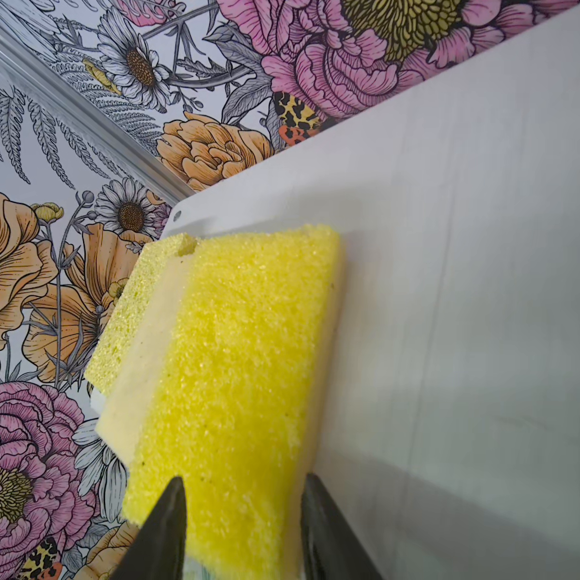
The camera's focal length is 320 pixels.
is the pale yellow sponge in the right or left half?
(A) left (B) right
(A) left
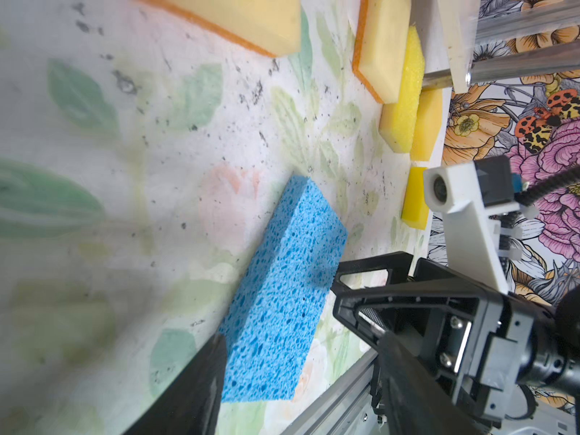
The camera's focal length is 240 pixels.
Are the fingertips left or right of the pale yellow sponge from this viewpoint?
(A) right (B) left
(B) left
